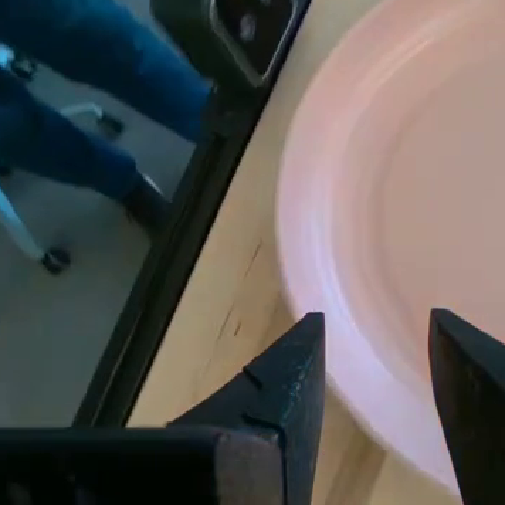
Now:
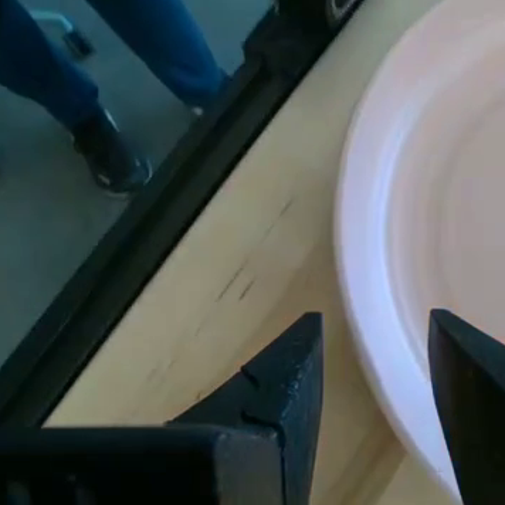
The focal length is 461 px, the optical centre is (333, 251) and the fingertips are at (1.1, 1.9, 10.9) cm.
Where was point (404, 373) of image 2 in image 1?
[378, 386]
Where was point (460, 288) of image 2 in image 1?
[414, 300]
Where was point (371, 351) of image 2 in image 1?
[333, 372]
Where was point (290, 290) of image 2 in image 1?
[271, 320]
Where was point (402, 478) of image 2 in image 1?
[386, 484]
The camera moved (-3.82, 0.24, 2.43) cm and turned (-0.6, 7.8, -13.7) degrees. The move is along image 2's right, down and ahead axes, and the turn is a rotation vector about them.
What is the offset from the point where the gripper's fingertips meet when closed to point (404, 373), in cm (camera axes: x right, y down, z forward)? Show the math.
Same point in image 1: (378, 386)
Lens distortion: small
Corrected for the turn = (378, 386) rotated by (0.6, -7.8, 13.7) degrees = (283, 380)
Parallax in x = 283 − 404 = -121 px
Pixels from centre = 283 − 333 = -50 px
Depth = (focal length × move right − pixels from centre × move ahead) ÷ parallax = (461 × (-3.82) − (-50) × 2.43) ÷ (-121) = (-1761.02 − (-121.5)) ÷ (-121) = -1639.52 ÷ (-121) = 13.5 cm
Right of the camera = (x − centre x) × depth ÷ focal length = (404 − 333) × 13.5 ÷ 461 = 2.1 cm
Down from the camera = (y − centre y) × depth ÷ focal length = (373 − 251) × 13.5 ÷ 461 = 3.6 cm
Offset = (right, down, depth) − fingertips = (2.1, 3.6, 13.5) − (1.1, 1.9, 10.9) = (1.0, 1.7, 2.6) cm
Between the fingers? no
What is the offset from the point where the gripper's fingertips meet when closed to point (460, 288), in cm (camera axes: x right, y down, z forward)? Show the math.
Same point in image 1: (414, 300)
Lens distortion: small
Corrected for the turn = (414, 300) rotated by (0.6, -7.8, 13.7) degrees = (338, 305)
Parallax in x = 338 − 460 = -122 px
Pixels from centre = 338 − 333 = 5 px
Depth = (focal length × move right − pixels from centre × move ahead) ÷ parallax = (461 × (-3.82) − 5 × 2.43) ÷ (-122) = (-1761.02 − 12.15) ÷ (-122) = -1773.17 ÷ (-122) = 14.5 cm
Right of the camera = (x − centre x) × depth ÷ focal length = (460 − 333) × 14.5 ÷ 461 = 4.0 cm
Down from the camera = (y − centre y) × depth ÷ focal length = (288 − 251) × 14.5 ÷ 461 = 1.2 cm
Offset = (right, down, depth) − fingertips = (4.0, 1.2, 14.5) − (1.1, 1.9, 10.9) = (2.9, -0.7, 3.6) cm
Between the fingers? no
